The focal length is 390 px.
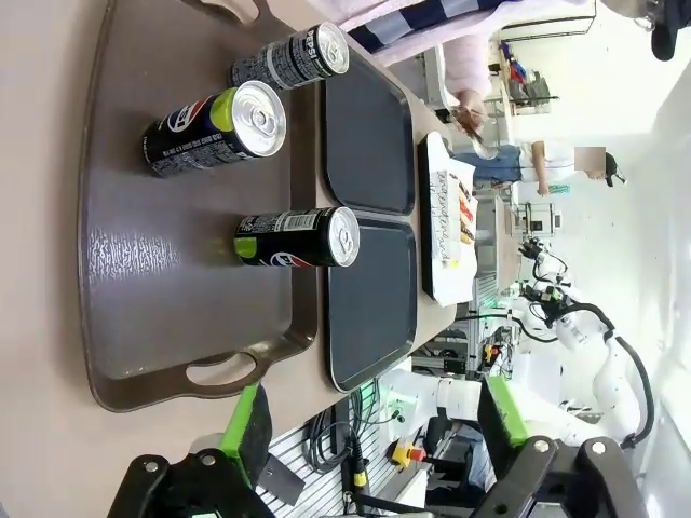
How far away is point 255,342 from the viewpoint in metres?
0.406

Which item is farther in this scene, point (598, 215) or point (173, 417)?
point (598, 215)

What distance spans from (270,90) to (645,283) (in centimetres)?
462.9

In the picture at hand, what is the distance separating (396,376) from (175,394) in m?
0.886

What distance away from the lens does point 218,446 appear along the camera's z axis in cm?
9.5

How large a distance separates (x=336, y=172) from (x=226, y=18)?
0.266m

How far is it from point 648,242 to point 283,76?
4.538m

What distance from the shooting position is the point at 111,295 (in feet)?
0.848

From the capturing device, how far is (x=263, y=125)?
0.784 ft

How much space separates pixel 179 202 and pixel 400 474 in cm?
125.3

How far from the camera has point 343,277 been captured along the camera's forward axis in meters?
0.572

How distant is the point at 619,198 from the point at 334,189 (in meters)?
4.283

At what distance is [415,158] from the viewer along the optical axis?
83.4cm

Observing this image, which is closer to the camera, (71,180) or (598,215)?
(71,180)

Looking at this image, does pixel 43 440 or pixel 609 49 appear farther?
pixel 609 49

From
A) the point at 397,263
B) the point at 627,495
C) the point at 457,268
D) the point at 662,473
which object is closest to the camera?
the point at 627,495

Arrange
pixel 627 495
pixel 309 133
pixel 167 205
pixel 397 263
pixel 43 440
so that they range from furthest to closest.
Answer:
pixel 397 263 → pixel 309 133 → pixel 167 205 → pixel 43 440 → pixel 627 495

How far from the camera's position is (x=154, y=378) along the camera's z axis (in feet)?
0.946

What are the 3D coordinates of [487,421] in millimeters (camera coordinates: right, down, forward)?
(44, 47, 117)

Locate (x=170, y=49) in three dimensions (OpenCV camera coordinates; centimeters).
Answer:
(-16.4, -20.5, 27.9)

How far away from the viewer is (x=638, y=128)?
3301 millimetres

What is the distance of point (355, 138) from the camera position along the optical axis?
1.934 feet

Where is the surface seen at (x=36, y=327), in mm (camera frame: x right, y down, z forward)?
(-218, 33, 204)
